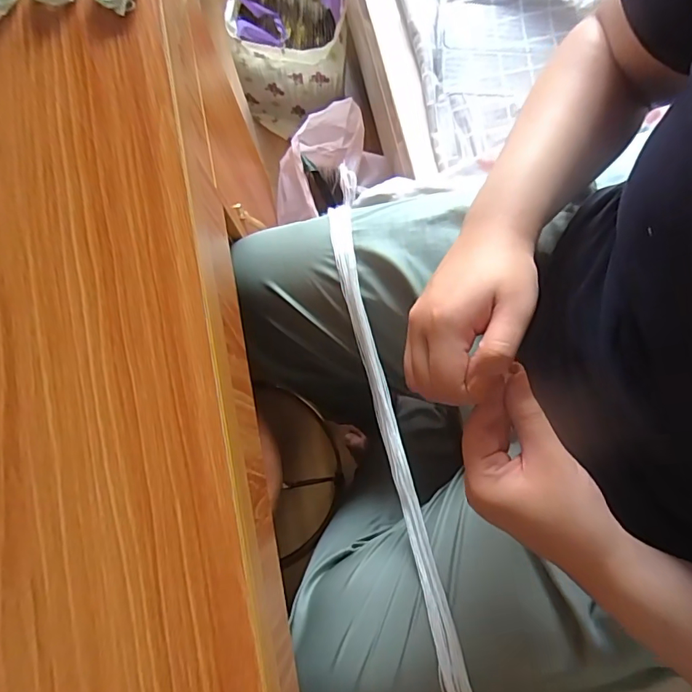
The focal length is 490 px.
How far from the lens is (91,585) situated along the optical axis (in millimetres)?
223

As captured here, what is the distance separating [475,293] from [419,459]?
0.428 meters

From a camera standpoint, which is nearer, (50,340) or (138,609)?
(138,609)

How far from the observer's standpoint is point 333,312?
1.588 ft

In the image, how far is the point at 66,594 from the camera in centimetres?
22.3

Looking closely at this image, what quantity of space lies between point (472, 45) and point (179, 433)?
689mm

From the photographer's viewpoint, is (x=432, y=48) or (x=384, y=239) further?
(x=432, y=48)

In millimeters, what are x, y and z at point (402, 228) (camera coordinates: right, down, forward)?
(56, -111, 461)

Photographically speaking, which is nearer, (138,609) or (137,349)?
(138,609)

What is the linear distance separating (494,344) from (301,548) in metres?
0.796

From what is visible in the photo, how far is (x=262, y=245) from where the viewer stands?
51.8cm

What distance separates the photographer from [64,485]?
233 millimetres

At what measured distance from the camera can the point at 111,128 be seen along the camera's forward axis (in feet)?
0.905

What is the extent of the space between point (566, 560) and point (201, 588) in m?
0.207

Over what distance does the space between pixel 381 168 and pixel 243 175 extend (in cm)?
25.3

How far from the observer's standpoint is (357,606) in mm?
431

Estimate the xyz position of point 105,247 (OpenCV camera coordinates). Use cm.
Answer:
(-12.2, -5.0, 26.2)

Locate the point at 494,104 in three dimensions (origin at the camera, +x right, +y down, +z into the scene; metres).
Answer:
(0.207, -0.329, 0.658)

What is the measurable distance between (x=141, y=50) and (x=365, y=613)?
445mm

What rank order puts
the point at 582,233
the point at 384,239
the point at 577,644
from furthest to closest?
the point at 384,239 → the point at 582,233 → the point at 577,644

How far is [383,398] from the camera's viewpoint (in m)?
0.451

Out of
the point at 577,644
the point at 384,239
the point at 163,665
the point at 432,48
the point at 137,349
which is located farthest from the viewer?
the point at 432,48

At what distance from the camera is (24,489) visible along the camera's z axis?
0.769 ft
